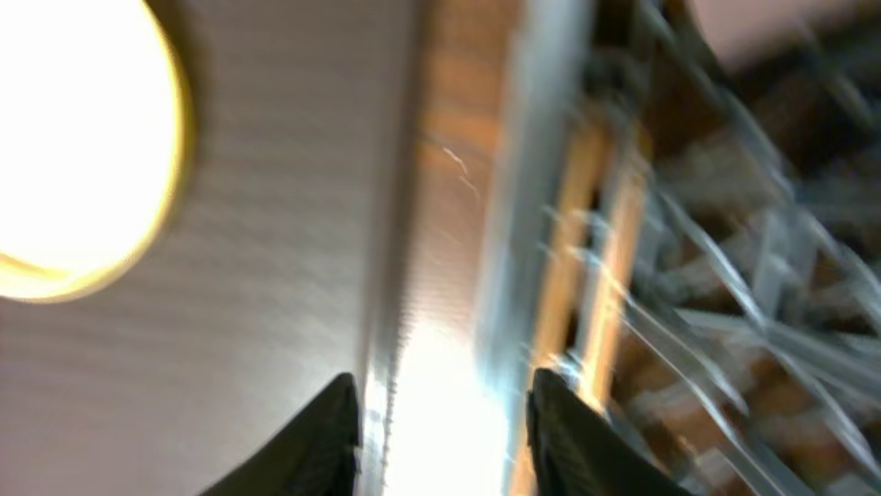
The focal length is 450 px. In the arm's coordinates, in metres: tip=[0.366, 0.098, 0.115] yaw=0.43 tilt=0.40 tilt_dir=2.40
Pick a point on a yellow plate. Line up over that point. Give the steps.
Yellow plate: at (92, 84)
Spot straight below the gripper: (477, 304)
Offset right in the picture ≈ -0.202 m
Offset up in the picture ≈ 0.109 m
Picture right, in the arm's axes = (cos(yaw), sin(yaw)) = (cos(0.43), sin(0.43)) = (0.909, 0.417)
Picture up, in the arm's axes = (-sin(yaw), cos(yaw)) = (-0.417, 0.909)
Move = offset right × picture right + offset up × picture up = -0.202 × (0.909, 0.417) + 0.109 × (-0.417, 0.909) = (-0.229, 0.015) m
Goal = tip + move = (0.366, 0.098) + (-0.229, 0.015) = (0.137, 0.113) m
Distance to move = √((-0.229)² + 0.015²) = 0.229 m
Lined up already (within 0.02 m)? 0.229 ≥ 0.02, so no
